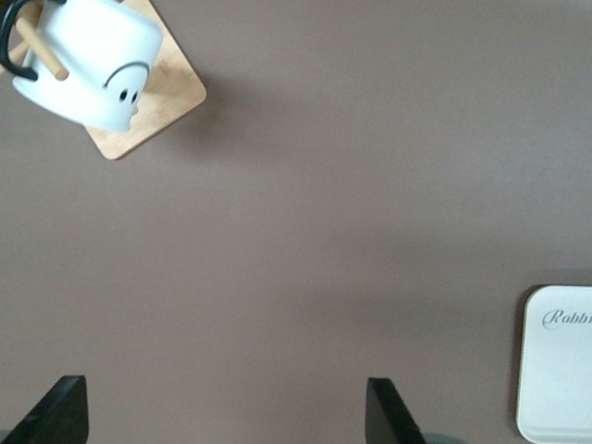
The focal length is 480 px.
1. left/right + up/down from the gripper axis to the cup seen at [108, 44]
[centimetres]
Left: 9.4 centimetres and up: 17.2 centimetres
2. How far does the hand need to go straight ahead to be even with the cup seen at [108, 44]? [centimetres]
About 18.0 centimetres
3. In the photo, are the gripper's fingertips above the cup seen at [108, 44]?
No
